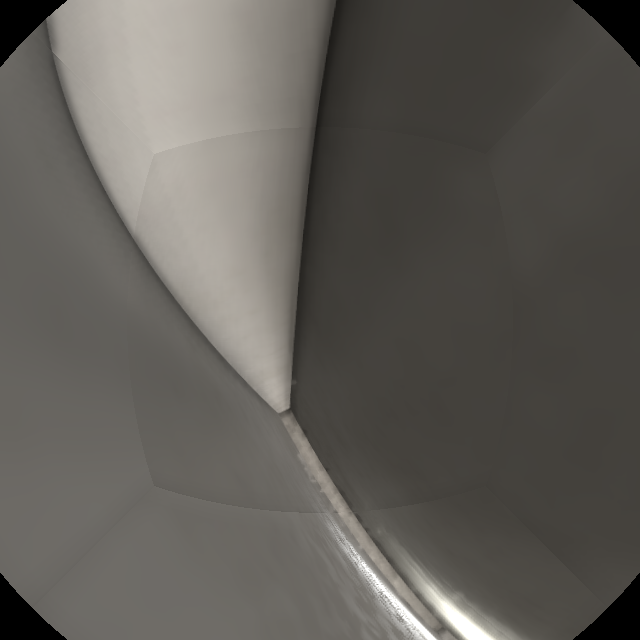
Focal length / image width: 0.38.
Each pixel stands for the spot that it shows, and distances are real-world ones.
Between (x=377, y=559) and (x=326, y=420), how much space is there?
2.11m

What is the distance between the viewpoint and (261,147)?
0.09 metres

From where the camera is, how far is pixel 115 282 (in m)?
0.06

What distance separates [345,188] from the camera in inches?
3.93

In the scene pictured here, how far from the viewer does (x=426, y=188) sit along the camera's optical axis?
0.208 ft

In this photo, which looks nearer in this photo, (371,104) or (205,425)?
(371,104)

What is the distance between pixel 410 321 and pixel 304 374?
0.34 metres

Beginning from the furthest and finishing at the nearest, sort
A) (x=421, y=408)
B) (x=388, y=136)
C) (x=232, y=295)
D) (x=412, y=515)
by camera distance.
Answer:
(x=412, y=515), (x=232, y=295), (x=421, y=408), (x=388, y=136)

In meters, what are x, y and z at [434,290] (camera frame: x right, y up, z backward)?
(0.041, 0.011, -0.081)

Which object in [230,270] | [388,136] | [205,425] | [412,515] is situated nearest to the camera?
[388,136]

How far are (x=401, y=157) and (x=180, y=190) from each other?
0.09m

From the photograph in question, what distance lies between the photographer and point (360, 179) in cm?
8.8

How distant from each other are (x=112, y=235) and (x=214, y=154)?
0.05 meters

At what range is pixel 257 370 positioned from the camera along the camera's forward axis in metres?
0.41

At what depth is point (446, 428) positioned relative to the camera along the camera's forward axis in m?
0.10

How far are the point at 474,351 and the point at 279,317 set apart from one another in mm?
221

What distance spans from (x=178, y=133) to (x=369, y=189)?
81mm

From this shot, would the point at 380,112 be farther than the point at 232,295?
No

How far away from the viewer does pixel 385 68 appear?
0.05m

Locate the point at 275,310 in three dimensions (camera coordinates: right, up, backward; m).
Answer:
(-0.046, 0.010, -0.250)

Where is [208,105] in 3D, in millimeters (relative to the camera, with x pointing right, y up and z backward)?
(-42, 82, -61)

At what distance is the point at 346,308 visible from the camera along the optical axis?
15.5 cm

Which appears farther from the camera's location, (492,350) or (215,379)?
(215,379)
